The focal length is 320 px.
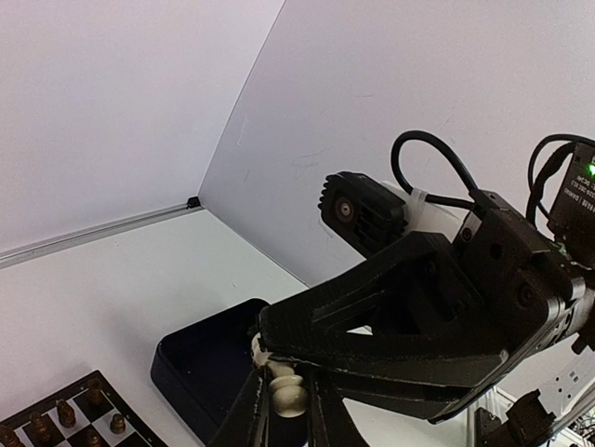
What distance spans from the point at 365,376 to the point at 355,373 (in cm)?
1.3

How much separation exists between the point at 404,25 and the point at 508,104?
23.1cm

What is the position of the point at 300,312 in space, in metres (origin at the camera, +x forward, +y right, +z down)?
(0.096, 0.004, 0.029)

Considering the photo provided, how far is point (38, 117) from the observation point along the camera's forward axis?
29.9 centimetres

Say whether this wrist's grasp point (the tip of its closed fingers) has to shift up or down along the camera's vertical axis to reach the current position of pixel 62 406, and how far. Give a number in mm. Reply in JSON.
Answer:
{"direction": "down", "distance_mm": 106}

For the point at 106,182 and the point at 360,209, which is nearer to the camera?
the point at 360,209

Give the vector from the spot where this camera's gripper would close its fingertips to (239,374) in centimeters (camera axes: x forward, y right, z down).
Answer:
(27.8, -6.3, 14.9)

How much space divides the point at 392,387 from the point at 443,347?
2.8 cm

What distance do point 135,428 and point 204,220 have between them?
46.9cm

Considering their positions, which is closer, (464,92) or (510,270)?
(510,270)

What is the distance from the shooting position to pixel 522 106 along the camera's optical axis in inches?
16.39

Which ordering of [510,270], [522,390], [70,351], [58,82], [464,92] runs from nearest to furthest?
[510,270] < [70,351] < [58,82] < [464,92] < [522,390]

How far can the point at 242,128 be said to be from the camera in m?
0.661

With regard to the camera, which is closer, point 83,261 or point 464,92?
point 83,261

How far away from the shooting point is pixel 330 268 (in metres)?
0.628

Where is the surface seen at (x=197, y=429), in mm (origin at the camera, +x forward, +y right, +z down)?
(269, -95, 219)

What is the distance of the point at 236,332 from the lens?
0.416 meters

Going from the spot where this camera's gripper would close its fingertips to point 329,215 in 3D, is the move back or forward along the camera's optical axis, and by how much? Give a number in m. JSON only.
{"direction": "forward", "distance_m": 0.105}

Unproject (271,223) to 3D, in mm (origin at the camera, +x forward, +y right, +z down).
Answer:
(667, -36, 12)

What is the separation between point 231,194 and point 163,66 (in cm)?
33.1

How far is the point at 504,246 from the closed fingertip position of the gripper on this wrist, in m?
0.089

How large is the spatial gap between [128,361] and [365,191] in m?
0.323

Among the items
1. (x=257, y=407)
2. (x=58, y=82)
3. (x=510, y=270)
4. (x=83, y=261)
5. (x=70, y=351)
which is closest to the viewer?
(x=257, y=407)

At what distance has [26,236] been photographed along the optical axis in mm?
366

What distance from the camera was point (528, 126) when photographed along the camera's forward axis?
41.9cm

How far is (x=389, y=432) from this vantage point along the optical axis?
14.77 inches

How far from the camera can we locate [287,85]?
1.964 ft
